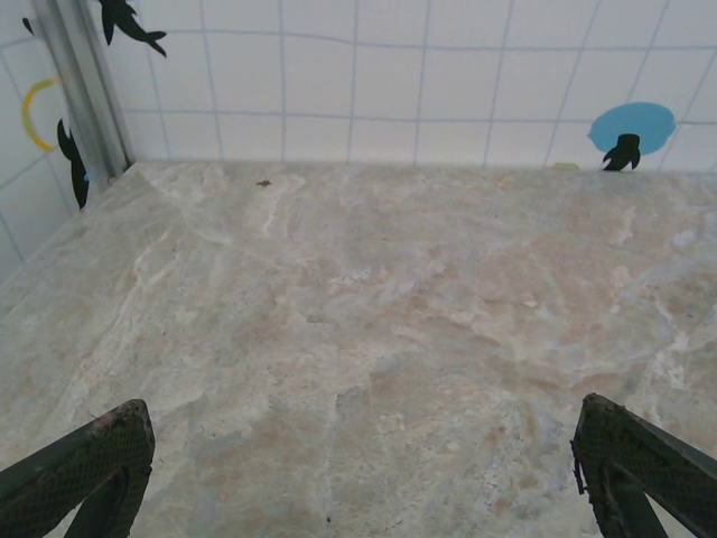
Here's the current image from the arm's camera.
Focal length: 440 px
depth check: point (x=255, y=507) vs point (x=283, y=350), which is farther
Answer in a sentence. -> I think point (x=283, y=350).
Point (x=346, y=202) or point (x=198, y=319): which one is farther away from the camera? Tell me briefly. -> Point (x=346, y=202).
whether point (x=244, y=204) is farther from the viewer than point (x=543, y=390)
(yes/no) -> yes
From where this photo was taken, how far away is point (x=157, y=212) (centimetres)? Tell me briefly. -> Close to 37.7 cm.
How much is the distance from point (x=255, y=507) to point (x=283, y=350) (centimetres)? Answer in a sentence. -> I'd say 8.8 cm.
